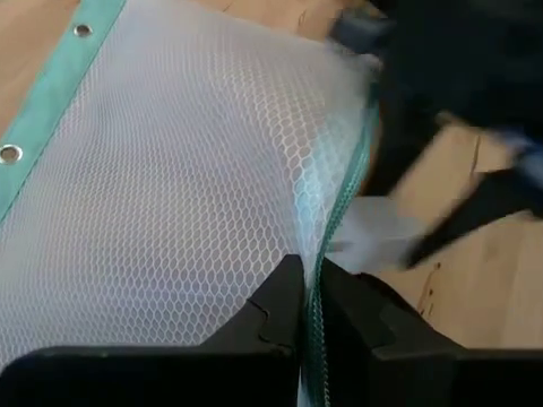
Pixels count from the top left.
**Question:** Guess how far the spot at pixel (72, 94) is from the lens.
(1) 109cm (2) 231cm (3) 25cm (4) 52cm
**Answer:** 3

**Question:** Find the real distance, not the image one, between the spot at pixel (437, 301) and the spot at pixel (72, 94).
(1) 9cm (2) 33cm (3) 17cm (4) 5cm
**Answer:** 2

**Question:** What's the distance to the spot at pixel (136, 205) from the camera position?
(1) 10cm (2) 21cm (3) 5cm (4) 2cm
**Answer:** 2

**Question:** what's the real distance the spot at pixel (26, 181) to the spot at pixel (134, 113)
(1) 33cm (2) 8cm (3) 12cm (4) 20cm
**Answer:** 2

